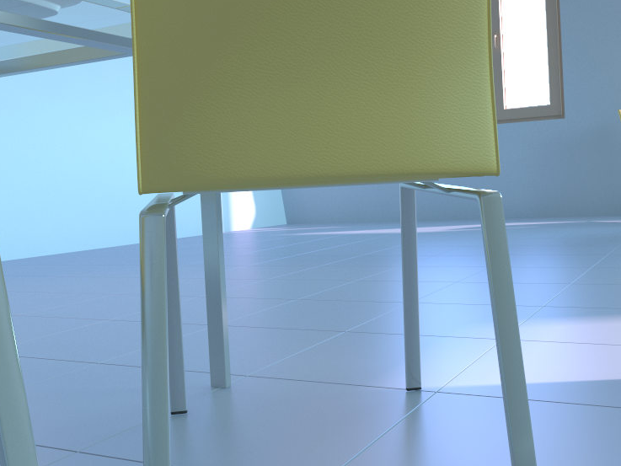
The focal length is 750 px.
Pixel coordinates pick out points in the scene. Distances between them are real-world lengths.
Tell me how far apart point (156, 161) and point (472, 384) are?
27.5 inches

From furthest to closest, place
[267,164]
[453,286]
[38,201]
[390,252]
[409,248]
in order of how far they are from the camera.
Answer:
[38,201], [390,252], [453,286], [409,248], [267,164]

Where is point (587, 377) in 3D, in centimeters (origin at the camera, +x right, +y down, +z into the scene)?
(44, 23, 119)

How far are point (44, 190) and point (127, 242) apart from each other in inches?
28.1

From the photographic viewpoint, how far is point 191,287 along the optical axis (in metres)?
2.59

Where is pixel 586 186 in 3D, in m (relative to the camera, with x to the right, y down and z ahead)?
(1.97, -0.33, 5.24)

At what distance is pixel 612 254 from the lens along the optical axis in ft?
9.32

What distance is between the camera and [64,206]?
4.53m

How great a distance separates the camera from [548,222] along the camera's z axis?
190 inches

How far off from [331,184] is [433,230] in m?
3.97

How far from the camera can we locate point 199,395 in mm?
1231

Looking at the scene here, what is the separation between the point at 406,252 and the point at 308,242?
3.18 m

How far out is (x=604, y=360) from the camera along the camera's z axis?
1.29 metres

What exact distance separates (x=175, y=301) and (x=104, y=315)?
1068 millimetres

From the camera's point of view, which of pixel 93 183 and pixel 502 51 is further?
pixel 502 51

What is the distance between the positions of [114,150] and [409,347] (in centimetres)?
402

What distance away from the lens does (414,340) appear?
1.16 meters

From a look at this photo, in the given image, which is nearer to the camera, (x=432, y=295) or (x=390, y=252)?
(x=432, y=295)

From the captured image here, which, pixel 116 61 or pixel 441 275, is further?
pixel 116 61

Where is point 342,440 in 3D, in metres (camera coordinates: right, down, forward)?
(0.04, 0.27, 0.98)

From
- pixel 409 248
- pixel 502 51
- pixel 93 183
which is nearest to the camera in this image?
pixel 409 248

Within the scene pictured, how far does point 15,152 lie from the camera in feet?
13.9

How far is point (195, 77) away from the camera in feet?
2.30
